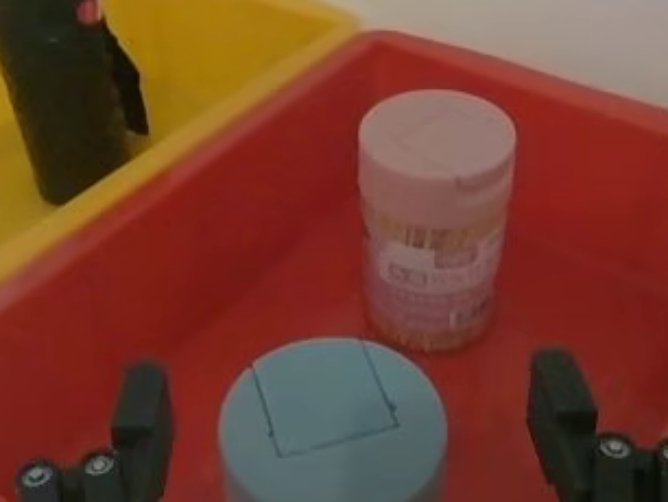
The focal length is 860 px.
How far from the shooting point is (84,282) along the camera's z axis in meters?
0.258

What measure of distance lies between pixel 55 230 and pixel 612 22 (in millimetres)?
254

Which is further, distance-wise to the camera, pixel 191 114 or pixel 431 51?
pixel 191 114

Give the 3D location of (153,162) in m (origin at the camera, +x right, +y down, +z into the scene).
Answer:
(-0.060, -0.030, 0.283)

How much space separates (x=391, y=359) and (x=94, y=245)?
106 millimetres

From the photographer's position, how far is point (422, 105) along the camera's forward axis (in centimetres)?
27.9

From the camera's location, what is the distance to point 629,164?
303 millimetres

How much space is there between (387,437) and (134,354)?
0.132 m

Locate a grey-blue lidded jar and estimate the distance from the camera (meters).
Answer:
(332, 437), 0.184 meters

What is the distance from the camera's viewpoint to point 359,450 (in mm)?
182

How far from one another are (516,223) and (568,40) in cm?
10.2

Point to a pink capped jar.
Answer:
(437, 221)

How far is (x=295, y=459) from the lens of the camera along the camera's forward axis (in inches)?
7.14

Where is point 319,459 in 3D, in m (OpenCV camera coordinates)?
(-0.003, 0.043, 0.181)

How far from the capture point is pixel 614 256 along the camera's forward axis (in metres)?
0.328

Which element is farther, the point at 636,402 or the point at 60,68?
the point at 60,68

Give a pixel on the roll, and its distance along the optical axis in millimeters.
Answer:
(40, 1), 305 millimeters

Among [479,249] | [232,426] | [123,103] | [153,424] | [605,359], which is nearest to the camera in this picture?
[153,424]

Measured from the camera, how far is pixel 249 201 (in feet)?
1.021

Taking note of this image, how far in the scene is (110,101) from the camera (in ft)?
1.146
